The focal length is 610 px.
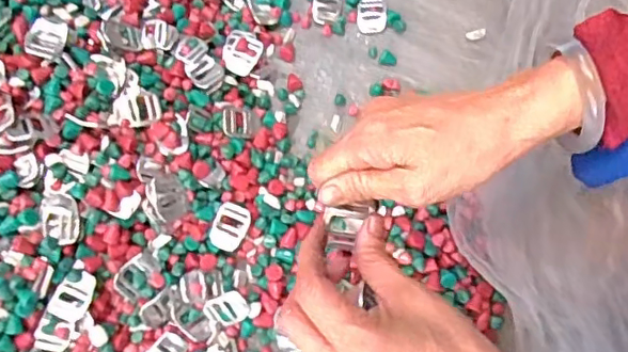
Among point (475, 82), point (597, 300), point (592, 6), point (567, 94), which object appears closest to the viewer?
point (567, 94)

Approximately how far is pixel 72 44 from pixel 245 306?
27.3cm

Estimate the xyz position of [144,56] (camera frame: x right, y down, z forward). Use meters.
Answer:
(-0.155, -0.110, 0.555)

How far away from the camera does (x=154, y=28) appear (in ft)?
1.85

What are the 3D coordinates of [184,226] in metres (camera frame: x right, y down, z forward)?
(-0.114, 0.045, 0.536)

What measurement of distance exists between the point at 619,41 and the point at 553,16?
172 mm

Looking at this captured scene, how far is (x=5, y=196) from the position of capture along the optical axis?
486 mm

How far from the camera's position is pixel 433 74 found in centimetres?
58.2

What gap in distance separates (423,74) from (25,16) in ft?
1.19

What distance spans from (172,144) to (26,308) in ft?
0.57

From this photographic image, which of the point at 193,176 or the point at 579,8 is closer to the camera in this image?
the point at 579,8

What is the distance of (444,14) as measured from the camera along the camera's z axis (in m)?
0.59

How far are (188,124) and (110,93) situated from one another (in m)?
0.07

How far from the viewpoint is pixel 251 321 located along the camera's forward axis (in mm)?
526

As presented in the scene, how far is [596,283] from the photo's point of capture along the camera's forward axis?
359mm

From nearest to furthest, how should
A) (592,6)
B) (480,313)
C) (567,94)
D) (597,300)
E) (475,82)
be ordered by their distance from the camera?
(567,94) < (597,300) < (592,6) < (480,313) < (475,82)

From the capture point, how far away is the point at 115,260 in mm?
508

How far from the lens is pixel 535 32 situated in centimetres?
45.2

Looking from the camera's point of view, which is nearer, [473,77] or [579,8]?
[579,8]

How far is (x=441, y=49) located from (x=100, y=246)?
36.0 cm

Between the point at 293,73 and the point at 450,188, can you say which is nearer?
the point at 450,188

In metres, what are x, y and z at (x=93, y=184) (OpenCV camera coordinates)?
(-0.182, 0.007, 0.501)

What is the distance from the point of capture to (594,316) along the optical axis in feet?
1.19
